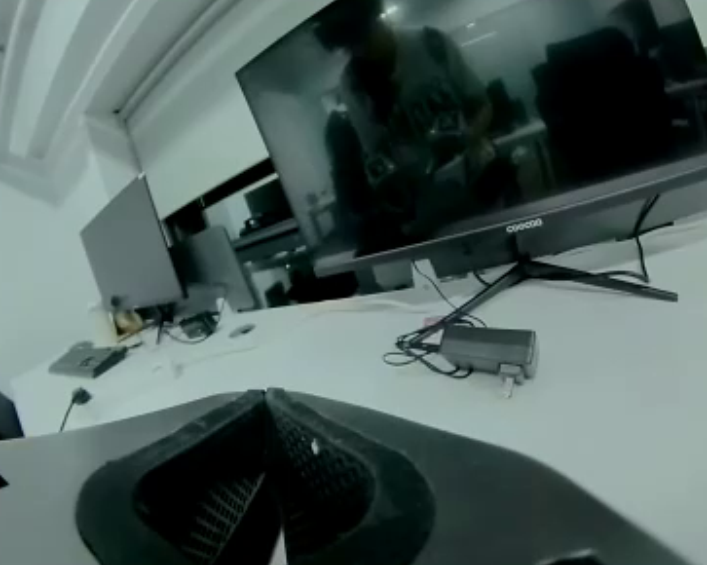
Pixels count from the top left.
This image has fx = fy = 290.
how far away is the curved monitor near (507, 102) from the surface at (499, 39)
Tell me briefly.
I'd say 71 millimeters.
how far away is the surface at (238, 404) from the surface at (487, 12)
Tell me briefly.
I'd say 425 millimeters.
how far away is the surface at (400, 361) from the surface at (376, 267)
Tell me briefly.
I'd say 236 millimeters.
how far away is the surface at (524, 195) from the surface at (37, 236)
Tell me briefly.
I'd say 2179 millimeters.
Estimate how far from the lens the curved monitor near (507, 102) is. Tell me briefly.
295 millimeters, roughly.
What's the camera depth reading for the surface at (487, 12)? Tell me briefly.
Around 255 millimeters.
